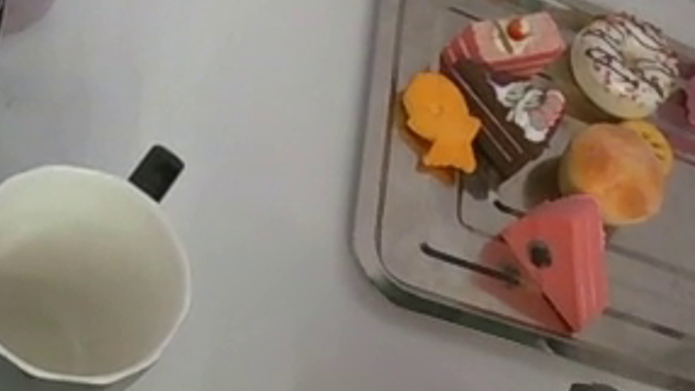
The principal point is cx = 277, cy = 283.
Write the position of the black mug relative to the camera as x, y, z, in inches, using the axes x forward, y right, z down. (18.0, -3.7, 0.4)
xyz of the red wedge relative to the camera, in inches, axes x forward, y right, z down. (22.8, 6.1, -0.4)
